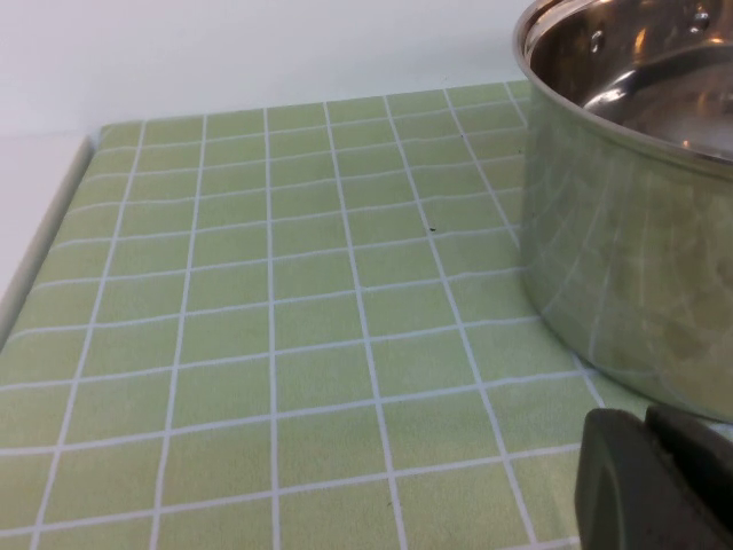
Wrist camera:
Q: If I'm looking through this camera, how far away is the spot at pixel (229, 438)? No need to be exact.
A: 318mm
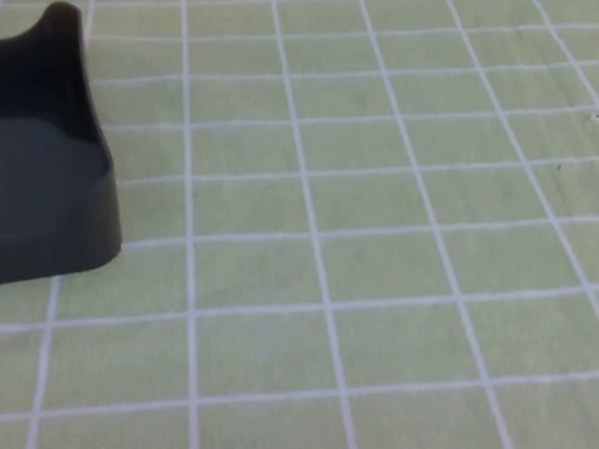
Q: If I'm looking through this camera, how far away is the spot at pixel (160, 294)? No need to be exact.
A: 357mm
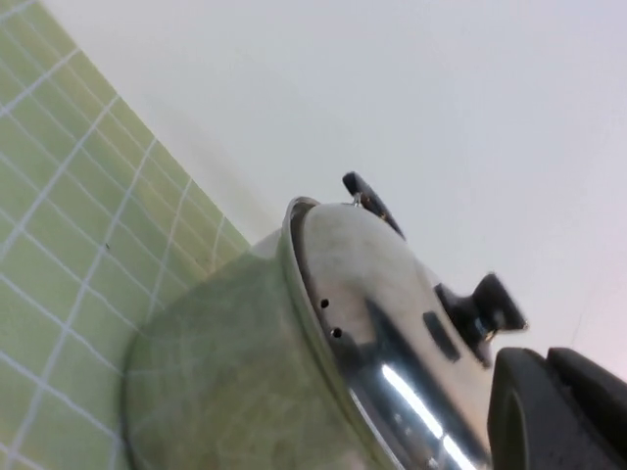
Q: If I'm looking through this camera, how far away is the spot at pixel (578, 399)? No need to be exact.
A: 92mm
